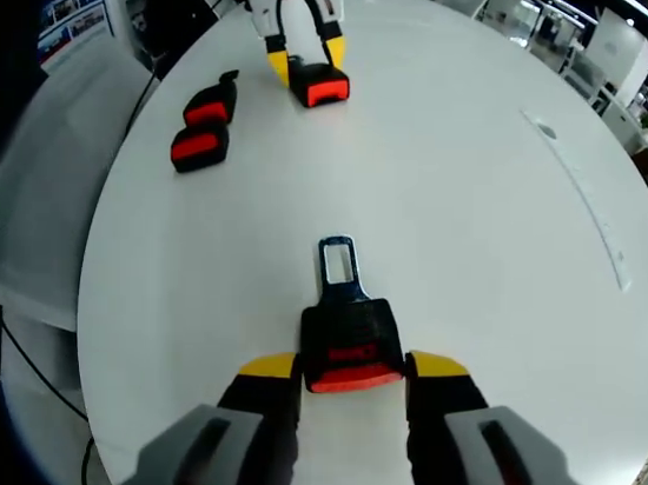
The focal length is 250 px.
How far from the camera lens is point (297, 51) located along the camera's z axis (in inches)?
12.23

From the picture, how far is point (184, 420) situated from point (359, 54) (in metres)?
0.43

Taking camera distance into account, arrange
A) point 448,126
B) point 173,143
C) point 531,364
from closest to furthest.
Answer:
point 531,364, point 173,143, point 448,126

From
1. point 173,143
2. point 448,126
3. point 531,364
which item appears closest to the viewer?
point 531,364

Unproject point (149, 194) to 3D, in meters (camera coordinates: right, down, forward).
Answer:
(-0.165, -0.044, 0.189)

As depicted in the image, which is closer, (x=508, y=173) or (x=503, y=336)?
(x=503, y=336)

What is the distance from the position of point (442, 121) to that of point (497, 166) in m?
0.07

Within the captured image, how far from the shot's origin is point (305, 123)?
0.709 ft

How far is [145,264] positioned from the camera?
0.519 feet

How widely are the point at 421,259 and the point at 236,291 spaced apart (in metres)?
0.12

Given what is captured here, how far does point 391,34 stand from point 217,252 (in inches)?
20.40

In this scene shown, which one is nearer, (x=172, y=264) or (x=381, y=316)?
(x=381, y=316)

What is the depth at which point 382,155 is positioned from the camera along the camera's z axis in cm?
19.4

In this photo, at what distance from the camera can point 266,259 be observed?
0.16 meters

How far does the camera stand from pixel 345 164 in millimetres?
190

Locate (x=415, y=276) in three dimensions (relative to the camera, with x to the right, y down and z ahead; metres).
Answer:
(0.057, 0.021, 0.149)

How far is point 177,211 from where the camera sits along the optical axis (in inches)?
7.00

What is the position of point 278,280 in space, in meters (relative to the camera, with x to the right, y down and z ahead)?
(-0.028, 0.023, 0.151)

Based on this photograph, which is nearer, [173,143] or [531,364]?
[531,364]

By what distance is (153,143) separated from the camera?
224mm

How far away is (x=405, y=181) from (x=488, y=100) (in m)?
0.23

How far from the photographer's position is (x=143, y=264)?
6.23 inches

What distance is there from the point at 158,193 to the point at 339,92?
197mm
